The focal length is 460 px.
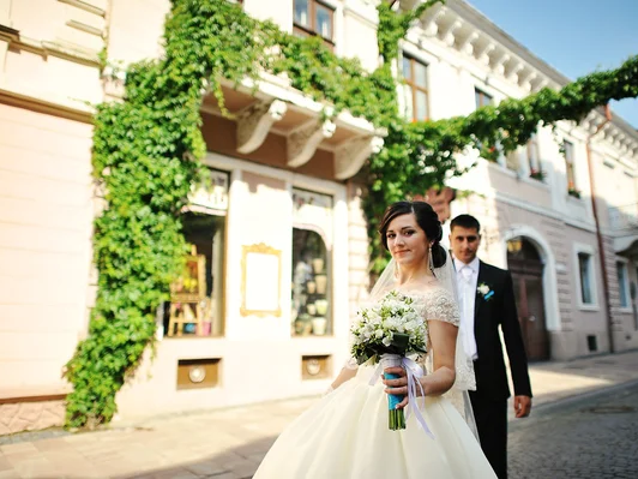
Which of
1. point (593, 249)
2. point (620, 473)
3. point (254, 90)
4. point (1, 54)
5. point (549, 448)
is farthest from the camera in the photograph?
point (593, 249)

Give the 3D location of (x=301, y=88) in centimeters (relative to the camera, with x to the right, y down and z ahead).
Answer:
(-29, -260, 794)

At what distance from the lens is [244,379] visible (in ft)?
24.4

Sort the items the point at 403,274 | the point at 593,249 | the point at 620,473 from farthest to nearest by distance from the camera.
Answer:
the point at 593,249 > the point at 620,473 > the point at 403,274

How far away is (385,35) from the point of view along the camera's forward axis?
1020cm

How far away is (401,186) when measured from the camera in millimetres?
9458

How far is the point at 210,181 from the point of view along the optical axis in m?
7.35

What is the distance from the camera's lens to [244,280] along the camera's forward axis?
7766 millimetres

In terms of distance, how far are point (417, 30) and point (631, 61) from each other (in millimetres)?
5135

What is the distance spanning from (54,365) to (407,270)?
5299 mm

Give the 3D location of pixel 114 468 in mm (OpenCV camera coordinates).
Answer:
(-1812, 2033, 4143)

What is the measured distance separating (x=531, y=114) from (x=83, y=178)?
764cm

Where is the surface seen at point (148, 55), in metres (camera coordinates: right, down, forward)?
(-2.62, -2.81, 7.15)

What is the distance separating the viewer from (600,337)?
1584 centimetres

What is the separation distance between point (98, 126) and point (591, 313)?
1601 centimetres

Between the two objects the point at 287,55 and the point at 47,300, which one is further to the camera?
the point at 287,55

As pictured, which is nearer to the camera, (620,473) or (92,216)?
(620,473)

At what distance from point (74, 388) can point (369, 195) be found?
624 centimetres

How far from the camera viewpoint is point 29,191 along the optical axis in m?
5.92

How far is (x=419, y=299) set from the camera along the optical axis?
2.03 meters

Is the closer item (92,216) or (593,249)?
(92,216)

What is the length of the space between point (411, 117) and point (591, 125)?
405 inches

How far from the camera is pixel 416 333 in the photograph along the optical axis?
5.99 ft
